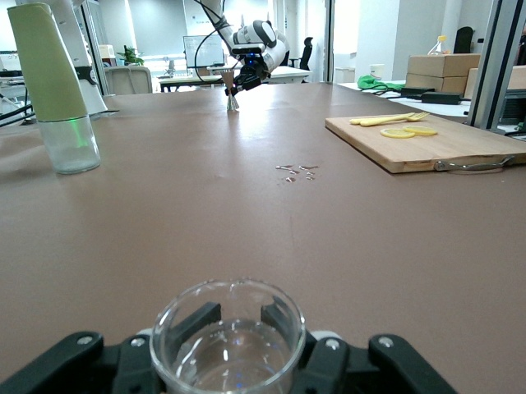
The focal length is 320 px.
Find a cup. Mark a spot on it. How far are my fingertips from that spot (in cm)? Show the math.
Where the fingertips would meet: pixel (244, 314), depth ≈ 16.4 cm
Cup: pixel (228, 336), depth ≈ 14.9 cm
Forward = object depth - fingertip depth = 14.9 - 16.4 = -1.5 cm
Right of the fingertips ≈ -0.6 cm
Down from the fingertips ≈ 0.5 cm
Straight-line distance = √(forward² + right² + down²) = √((-1.5)² + (-0.6)² + 0.5²) = 1.7 cm
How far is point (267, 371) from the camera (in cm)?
13.8
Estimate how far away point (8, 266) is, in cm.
27.2
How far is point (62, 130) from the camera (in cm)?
47.6
